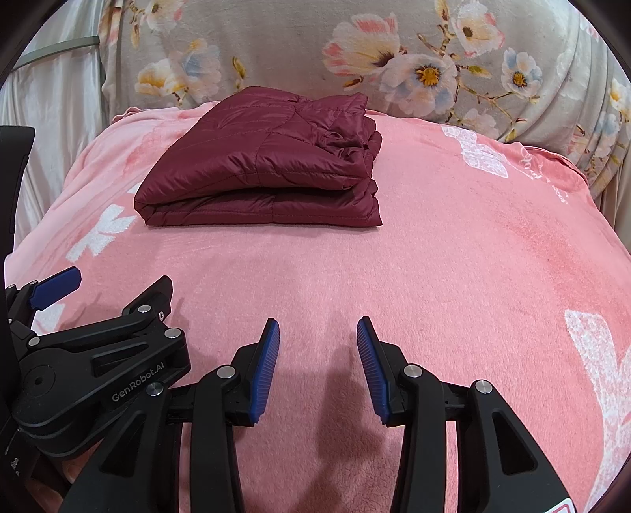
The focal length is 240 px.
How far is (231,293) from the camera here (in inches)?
6.43

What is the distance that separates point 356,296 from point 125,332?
13.5cm

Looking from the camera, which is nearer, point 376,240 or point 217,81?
point 376,240

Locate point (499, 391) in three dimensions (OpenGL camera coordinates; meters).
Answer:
(0.112, -0.078, -0.102)

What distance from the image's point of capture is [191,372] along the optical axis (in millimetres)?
120

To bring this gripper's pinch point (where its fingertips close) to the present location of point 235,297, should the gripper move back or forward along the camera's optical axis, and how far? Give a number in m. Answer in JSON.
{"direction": "forward", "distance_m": 0.031}

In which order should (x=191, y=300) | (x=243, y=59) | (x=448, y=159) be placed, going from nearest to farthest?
(x=191, y=300), (x=448, y=159), (x=243, y=59)

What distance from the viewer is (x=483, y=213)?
0.246m

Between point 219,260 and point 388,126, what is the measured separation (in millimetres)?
471

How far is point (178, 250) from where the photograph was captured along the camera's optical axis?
0.197 m

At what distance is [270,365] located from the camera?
98mm

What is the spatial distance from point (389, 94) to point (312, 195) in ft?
1.654

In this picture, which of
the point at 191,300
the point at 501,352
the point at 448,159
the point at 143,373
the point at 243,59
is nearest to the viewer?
the point at 143,373

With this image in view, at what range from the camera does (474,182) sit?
12.36 inches

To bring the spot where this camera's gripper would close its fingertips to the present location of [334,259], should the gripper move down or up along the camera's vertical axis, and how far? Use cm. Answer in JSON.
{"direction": "up", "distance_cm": 4.0}

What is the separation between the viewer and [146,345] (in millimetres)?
74

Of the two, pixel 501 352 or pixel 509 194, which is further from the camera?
pixel 509 194

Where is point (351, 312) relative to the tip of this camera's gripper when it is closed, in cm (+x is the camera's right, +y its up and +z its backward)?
(2.1, 0.6, -2.2)

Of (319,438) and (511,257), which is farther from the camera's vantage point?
(511,257)

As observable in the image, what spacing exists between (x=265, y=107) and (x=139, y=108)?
0.605 meters

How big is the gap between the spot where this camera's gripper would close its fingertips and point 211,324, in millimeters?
71

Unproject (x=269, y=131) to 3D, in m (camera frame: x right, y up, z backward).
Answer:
(-0.045, 0.126, -0.206)

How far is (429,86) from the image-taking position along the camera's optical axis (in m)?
0.448

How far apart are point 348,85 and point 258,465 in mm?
671

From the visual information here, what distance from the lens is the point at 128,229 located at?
0.745 feet

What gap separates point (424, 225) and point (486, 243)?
0.229ft

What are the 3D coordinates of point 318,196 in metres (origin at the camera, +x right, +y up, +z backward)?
(0.001, 0.056, -0.200)
